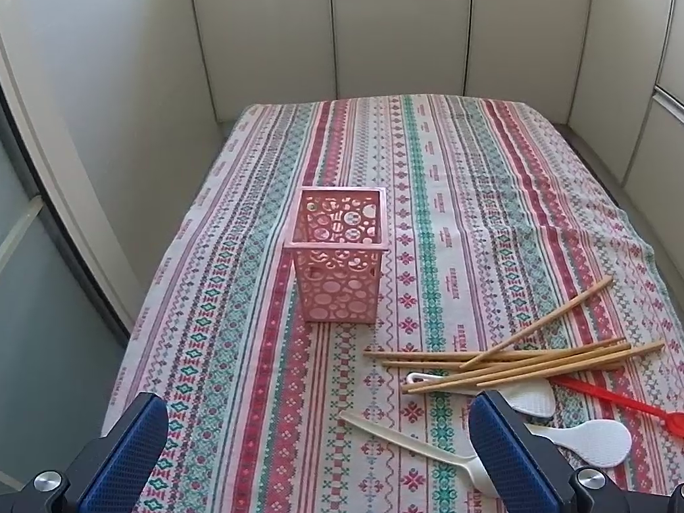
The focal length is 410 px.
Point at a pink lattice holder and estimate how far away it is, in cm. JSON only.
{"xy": [348, 274], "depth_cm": 32.2}
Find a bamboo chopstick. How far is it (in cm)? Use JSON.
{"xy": [615, 345], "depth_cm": 32.6}
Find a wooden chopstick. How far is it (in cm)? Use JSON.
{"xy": [586, 294], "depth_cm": 36.6}
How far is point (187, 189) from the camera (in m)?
1.035
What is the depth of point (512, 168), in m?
0.542
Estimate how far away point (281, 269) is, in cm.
42.4
